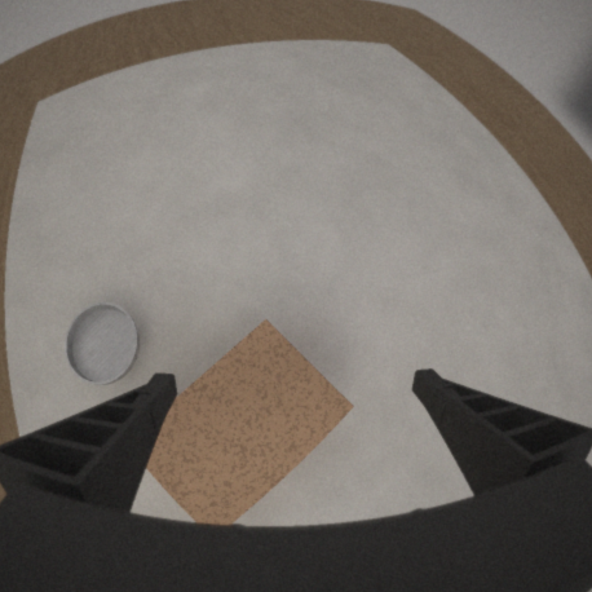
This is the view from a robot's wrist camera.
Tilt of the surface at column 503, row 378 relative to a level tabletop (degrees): 0°
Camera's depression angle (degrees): 66°
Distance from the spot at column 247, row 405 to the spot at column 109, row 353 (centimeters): 12cm
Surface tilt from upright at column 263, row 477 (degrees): 90°
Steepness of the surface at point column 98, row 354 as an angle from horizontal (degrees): 0°
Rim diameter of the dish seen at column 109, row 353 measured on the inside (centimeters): 6cm
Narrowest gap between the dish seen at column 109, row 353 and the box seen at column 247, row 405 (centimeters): 5cm
